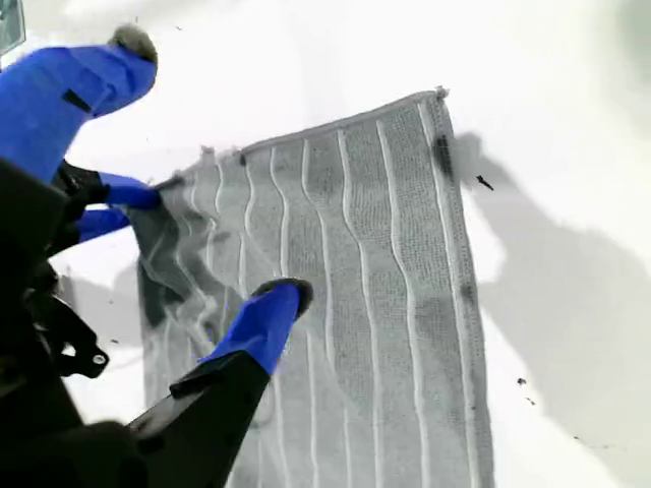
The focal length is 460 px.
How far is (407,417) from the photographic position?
0.23 meters

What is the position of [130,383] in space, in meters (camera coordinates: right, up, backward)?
(-0.181, -0.127, -0.420)

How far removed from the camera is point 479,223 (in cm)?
20.2

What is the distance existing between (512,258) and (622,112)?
0.07 meters

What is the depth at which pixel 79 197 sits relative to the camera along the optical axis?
0.961 feet

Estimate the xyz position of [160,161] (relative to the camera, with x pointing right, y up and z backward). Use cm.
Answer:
(-12.9, 6.3, -34.9)

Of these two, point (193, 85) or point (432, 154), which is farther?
point (193, 85)

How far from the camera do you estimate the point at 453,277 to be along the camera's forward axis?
21.2 centimetres

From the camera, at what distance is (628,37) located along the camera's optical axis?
0.16 m

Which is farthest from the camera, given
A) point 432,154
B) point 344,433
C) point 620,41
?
point 344,433

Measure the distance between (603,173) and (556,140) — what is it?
0.069ft

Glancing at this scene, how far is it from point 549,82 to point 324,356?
0.18 m

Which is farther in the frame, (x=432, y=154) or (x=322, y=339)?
(x=322, y=339)

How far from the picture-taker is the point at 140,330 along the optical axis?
40.2cm

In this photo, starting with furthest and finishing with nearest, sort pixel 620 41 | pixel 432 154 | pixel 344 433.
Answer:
1. pixel 344 433
2. pixel 432 154
3. pixel 620 41

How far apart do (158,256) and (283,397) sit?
15.3 centimetres

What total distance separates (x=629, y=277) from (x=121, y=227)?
338mm

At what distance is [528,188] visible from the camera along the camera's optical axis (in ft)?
0.61

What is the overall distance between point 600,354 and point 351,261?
0.12 meters

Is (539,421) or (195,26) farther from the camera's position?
(195,26)

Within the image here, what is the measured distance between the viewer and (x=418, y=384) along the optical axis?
0.752 feet

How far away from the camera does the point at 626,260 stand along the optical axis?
169mm

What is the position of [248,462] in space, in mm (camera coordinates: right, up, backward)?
(-56, -151, -319)
